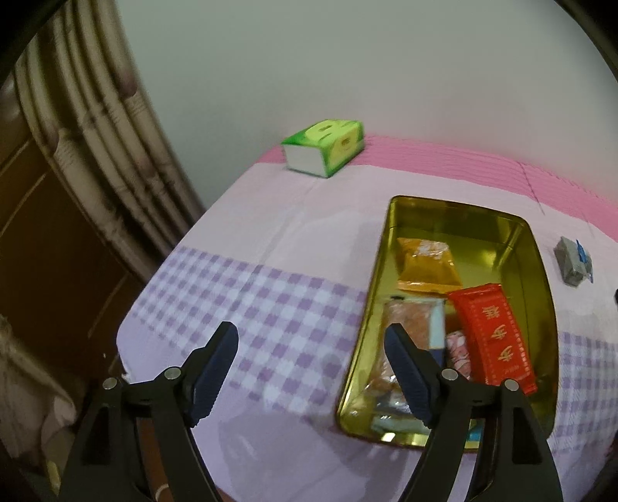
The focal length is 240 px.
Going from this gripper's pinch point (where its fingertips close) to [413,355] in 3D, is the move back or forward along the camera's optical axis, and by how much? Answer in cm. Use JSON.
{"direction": "back", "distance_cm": 4.9}

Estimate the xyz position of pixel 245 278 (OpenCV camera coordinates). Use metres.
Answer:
(-0.077, 0.021, 0.276)

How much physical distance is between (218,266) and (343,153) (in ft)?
0.924

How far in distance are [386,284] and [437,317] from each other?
0.066m

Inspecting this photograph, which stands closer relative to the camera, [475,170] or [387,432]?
[387,432]

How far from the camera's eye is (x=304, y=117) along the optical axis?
506 millimetres

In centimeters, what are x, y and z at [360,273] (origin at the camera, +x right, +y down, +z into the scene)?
(5.3, 1.4, 24.8)

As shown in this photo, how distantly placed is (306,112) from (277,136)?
0.392ft

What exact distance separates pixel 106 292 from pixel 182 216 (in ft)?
1.607

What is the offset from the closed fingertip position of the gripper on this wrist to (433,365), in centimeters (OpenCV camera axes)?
(4.7, 0.5, -5.6)

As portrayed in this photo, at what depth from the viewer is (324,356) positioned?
199 millimetres

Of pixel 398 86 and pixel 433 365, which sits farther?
pixel 398 86

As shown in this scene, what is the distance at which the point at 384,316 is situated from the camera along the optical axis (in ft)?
0.583

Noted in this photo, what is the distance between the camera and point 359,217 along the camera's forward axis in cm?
30.6

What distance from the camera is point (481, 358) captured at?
0.130 metres

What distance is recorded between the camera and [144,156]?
671 millimetres

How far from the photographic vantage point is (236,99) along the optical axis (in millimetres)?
519

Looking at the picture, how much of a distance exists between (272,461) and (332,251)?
22.9 cm

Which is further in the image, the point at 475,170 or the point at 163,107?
the point at 163,107

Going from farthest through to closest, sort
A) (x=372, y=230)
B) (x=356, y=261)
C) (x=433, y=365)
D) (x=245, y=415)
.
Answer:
1. (x=372, y=230)
2. (x=356, y=261)
3. (x=245, y=415)
4. (x=433, y=365)

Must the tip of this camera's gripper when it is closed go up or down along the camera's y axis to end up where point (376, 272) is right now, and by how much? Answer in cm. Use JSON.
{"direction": "up", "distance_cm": 2.5}

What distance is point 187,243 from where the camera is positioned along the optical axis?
1.145ft

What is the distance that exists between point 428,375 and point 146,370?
0.296 meters

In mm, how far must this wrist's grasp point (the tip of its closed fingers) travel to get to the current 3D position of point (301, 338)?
92

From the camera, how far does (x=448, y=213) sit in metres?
0.236

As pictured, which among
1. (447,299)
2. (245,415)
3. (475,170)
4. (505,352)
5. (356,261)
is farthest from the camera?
(475,170)

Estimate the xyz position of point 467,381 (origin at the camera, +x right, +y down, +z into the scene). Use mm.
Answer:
(57, 43, 63)
